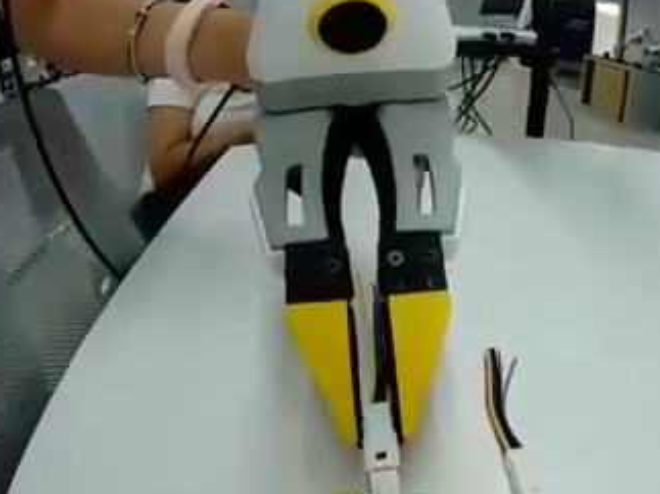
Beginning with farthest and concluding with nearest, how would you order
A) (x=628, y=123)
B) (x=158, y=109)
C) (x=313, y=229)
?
1. (x=628, y=123)
2. (x=158, y=109)
3. (x=313, y=229)

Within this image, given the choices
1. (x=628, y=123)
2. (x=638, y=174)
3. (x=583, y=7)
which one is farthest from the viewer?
(x=583, y=7)

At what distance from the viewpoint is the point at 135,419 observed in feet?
0.603

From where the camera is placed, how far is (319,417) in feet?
0.586

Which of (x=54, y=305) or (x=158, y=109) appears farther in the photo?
(x=158, y=109)

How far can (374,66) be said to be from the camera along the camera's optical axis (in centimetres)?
14.2

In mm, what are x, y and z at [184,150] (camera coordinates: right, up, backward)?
(-290, 199, -816)

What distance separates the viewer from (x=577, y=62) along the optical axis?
4.470 meters

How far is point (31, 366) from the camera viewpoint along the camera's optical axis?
0.701ft

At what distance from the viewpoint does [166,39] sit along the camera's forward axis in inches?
9.70

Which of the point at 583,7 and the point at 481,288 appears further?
the point at 583,7

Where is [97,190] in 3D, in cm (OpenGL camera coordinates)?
(-18.8, 5.0, -31.1)

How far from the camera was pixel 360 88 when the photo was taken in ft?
0.505

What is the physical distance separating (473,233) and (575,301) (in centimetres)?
10.0

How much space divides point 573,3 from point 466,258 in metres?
5.871

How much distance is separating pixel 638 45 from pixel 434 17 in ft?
18.394

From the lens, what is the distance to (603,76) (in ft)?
12.523

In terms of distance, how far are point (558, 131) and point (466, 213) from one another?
3541 mm

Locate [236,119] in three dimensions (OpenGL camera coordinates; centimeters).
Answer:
(-19.2, 26.0, -83.4)

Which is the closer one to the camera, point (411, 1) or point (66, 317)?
point (411, 1)

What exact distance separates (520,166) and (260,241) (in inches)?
11.88

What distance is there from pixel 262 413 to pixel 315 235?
0.089 m

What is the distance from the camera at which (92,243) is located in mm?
294
